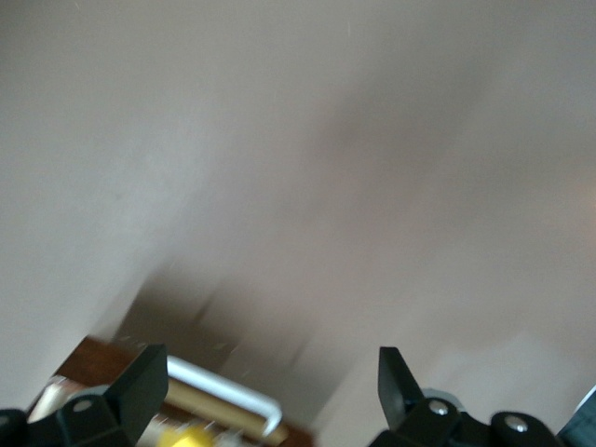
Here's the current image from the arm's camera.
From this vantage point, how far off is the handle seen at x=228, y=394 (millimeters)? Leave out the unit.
423
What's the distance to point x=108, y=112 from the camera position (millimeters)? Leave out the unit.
464
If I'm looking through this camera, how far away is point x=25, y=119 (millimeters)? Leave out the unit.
457
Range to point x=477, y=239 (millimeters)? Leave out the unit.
563
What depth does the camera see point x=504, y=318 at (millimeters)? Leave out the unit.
605
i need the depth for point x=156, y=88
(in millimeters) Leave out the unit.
463
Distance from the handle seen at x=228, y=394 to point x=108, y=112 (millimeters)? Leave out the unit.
386
